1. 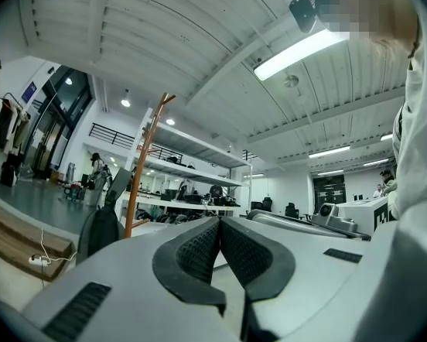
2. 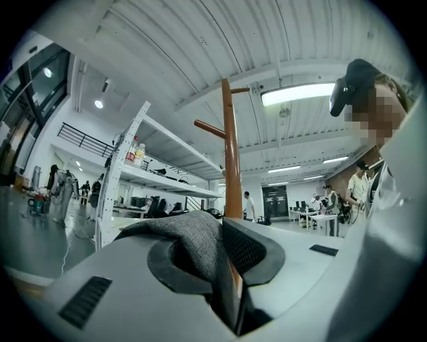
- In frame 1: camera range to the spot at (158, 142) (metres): 1.71
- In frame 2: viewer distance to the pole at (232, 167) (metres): 0.20
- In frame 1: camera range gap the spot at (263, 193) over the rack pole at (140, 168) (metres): 5.08
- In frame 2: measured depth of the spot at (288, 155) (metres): 3.10
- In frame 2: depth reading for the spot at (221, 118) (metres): 1.91
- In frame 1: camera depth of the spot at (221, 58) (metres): 1.21
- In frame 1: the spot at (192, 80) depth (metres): 1.62
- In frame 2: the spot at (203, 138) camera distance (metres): 2.57
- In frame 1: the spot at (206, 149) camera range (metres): 1.80
